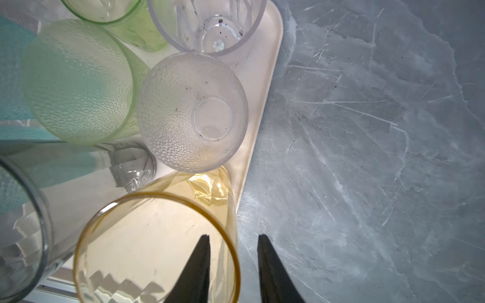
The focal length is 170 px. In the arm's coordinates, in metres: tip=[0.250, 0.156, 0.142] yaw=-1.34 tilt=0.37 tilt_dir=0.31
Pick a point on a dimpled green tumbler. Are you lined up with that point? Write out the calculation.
Dimpled green tumbler: at (83, 75)
Where the gripper would land: (234, 243)
Error right in the picture ~ -0.101 m
Error up in the picture ~ 0.093 m
Picture right, in the arm's axes = (cos(yaw), sin(yaw)) = (cos(-1.34), sin(-1.34)) = (0.229, -0.973)
Picture up, in the arm's axes = (-sin(yaw), cos(yaw)) = (0.973, 0.229)
Move = error right * picture right + error up * picture up = -0.101 * (0.229, -0.973) + 0.093 * (0.973, 0.229) = (0.067, 0.120) m
Target = tip + move = (0.250, 0.156) + (0.067, 0.120) = (0.317, 0.276) m
Distance to move = sqrt(0.067**2 + 0.120**2) = 0.137 m
Lined up (within 0.02 m)? 0.137 >= 0.02, so no
